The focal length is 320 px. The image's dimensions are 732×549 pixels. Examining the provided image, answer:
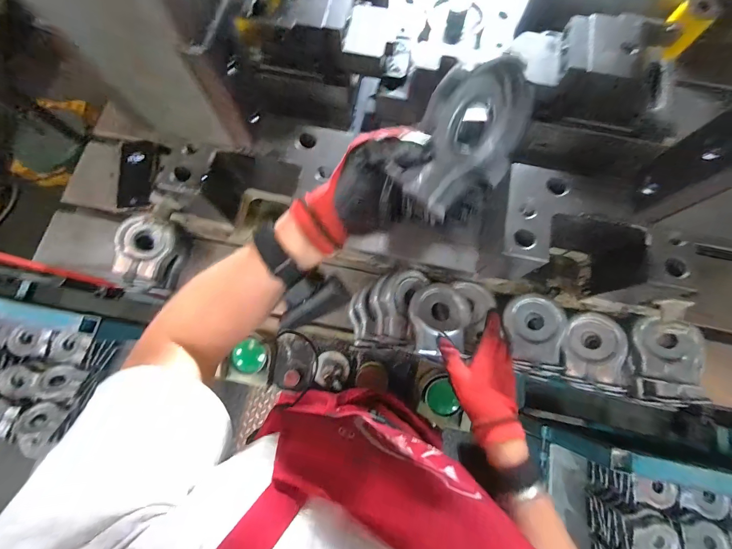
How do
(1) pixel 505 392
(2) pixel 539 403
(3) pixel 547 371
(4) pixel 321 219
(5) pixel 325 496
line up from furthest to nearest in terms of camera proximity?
(2) pixel 539 403 > (3) pixel 547 371 > (1) pixel 505 392 > (4) pixel 321 219 > (5) pixel 325 496

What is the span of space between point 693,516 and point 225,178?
1.24 meters

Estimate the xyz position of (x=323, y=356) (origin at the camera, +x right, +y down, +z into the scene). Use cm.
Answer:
(-7.8, 15.2, 59.6)

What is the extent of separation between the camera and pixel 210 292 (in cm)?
30.0

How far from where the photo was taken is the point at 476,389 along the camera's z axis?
40.6 cm

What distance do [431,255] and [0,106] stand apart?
2164 millimetres

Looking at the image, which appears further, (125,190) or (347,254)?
(125,190)

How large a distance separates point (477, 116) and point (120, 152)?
0.71 meters

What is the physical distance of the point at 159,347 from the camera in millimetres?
284

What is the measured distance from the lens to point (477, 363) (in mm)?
419

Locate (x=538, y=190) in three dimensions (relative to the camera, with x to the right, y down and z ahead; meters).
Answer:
(0.230, -0.111, 0.429)

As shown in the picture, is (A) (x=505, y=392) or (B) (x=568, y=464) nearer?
(A) (x=505, y=392)

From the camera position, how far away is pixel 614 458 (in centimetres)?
57.8

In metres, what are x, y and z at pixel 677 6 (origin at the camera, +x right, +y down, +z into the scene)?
(0.466, -0.400, 0.481)

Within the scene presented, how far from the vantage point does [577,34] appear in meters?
0.44

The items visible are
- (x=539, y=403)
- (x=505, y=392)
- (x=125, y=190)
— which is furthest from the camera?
(x=539, y=403)

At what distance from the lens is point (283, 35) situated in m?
0.43

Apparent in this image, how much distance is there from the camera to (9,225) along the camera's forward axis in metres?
1.75

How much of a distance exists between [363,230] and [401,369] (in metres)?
0.36

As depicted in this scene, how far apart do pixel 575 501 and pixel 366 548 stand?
947mm

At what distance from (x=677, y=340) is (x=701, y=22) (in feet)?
1.57

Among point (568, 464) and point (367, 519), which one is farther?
point (568, 464)

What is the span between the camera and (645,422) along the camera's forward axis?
1.30 m
